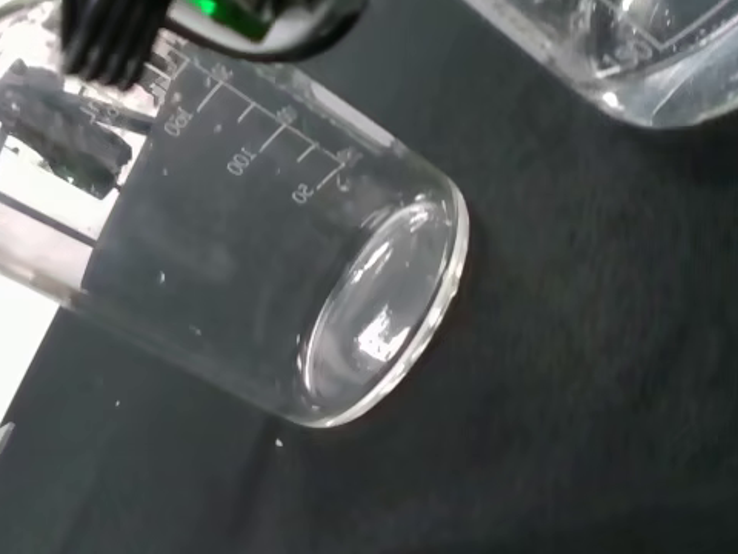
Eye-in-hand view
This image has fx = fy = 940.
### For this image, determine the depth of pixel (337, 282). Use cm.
21.3 cm

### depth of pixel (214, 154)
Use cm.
17.7 cm

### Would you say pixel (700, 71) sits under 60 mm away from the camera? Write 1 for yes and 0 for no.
0

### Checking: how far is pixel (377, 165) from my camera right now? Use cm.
19.5 cm

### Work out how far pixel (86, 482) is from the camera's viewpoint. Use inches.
12.7 in

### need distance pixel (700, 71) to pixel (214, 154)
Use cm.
8.8 cm

